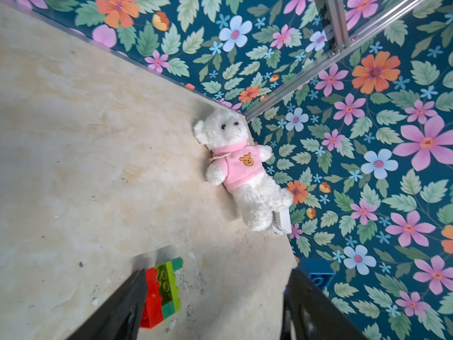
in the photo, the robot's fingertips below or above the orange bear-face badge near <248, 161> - below
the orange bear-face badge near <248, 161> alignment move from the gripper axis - 69 millimetres to the right, 108 millimetres down
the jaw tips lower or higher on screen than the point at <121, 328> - higher
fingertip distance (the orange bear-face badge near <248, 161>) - 398 millimetres
